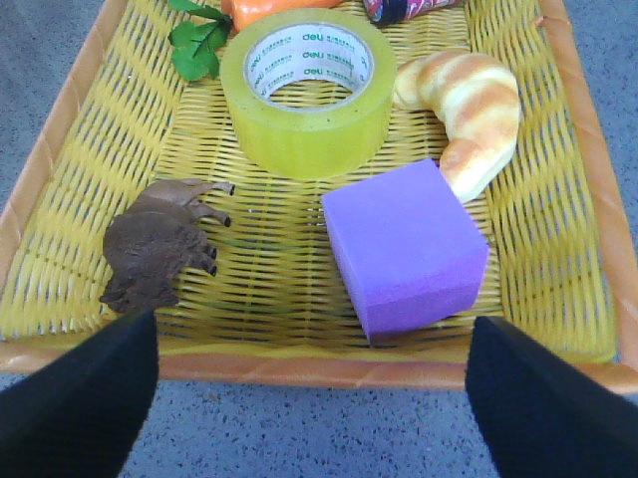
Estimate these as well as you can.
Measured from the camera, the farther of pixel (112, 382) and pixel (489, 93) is pixel (489, 93).
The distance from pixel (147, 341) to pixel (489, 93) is 0.24 m.
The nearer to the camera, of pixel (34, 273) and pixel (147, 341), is pixel (147, 341).
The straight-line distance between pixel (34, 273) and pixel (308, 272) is 0.14 m.
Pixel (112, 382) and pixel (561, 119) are 0.26 m apart.
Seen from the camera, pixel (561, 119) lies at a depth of 0.27 m.
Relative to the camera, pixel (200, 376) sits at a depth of 0.19 m.
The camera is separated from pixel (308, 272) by 0.28 m.
